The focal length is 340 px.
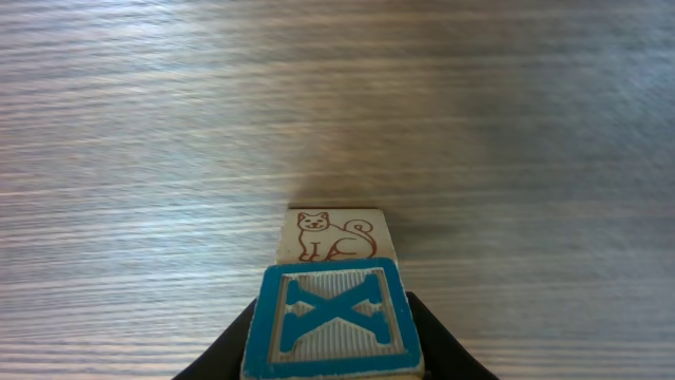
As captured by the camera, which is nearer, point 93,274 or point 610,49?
point 610,49

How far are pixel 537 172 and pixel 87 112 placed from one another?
13.3 cm

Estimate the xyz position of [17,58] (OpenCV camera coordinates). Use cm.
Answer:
(-8.4, -3.5, 8.9)

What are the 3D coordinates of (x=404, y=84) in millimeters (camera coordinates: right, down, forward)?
(18, -29, 93)

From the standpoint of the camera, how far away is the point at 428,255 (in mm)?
117

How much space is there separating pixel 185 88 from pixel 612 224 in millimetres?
140

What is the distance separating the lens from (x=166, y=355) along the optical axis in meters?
0.14

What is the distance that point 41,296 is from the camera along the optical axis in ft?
0.40

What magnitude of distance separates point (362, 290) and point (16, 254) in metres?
0.12

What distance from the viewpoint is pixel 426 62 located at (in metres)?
0.09

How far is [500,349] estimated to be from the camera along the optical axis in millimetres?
138

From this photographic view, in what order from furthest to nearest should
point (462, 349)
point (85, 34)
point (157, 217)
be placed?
point (157, 217) → point (85, 34) → point (462, 349)

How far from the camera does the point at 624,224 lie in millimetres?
113

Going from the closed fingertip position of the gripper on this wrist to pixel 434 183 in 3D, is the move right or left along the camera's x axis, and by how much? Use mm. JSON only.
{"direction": "right", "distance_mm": 30}

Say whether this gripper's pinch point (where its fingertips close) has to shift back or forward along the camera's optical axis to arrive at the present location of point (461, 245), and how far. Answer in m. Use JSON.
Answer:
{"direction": "forward", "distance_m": 0.020}

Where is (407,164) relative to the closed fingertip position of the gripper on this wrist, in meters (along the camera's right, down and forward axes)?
(0.022, -0.042, 0.008)

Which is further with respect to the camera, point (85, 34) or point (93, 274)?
point (93, 274)

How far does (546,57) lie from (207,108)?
9.3 centimetres

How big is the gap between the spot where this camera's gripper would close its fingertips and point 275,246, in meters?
0.03

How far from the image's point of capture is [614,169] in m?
0.10

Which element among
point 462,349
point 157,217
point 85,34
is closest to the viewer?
point 462,349

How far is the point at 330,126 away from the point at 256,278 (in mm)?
60

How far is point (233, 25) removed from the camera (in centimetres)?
8.6

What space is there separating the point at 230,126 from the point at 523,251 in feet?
0.34

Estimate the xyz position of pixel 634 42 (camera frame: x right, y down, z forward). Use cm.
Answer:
(7.7, -3.9, 8.9)

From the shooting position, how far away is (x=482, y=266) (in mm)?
120
